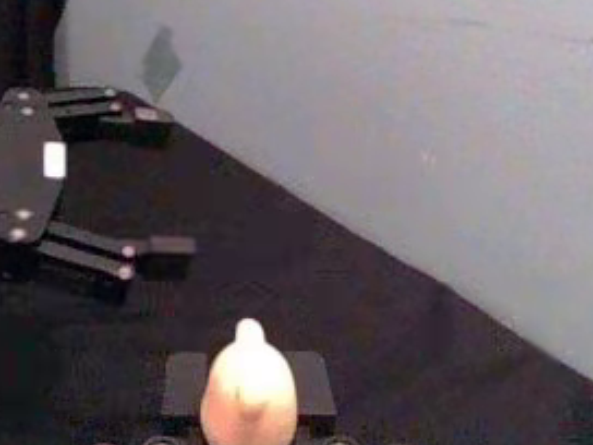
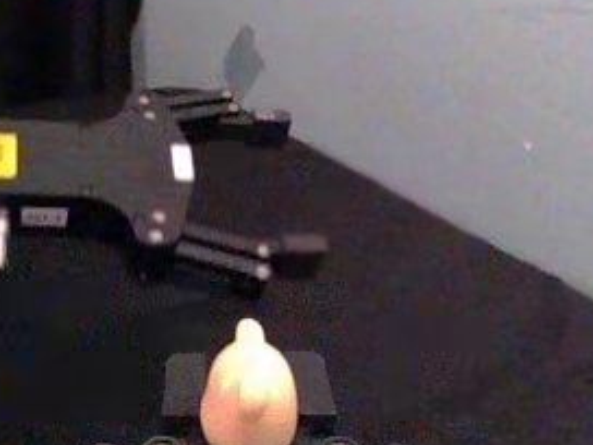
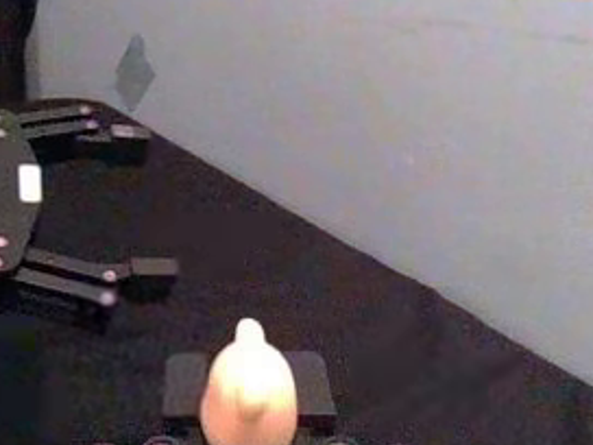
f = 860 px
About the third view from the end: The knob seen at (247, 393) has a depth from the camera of 5.5 inches.
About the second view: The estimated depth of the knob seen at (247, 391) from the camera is 5.4 inches.
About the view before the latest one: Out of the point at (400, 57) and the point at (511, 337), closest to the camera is the point at (511, 337).
